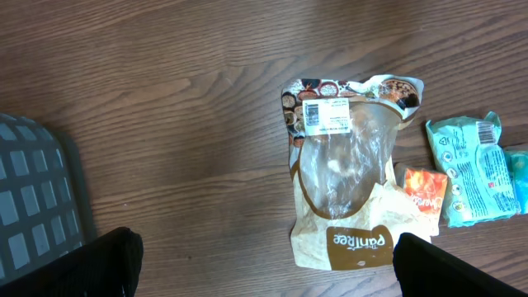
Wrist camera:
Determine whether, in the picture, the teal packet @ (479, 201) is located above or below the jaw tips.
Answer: In the picture, the teal packet @ (479, 201) is above the jaw tips.
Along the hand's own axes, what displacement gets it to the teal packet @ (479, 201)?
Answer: The gripper should go 23.5 cm to the right, 10.7 cm down and 16.5 cm forward.
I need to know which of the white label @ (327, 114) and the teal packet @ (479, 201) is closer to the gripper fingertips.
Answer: That would be the white label.
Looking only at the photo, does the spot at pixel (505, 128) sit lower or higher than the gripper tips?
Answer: In the photo, the spot at pixel (505, 128) appears higher than the gripper tips.
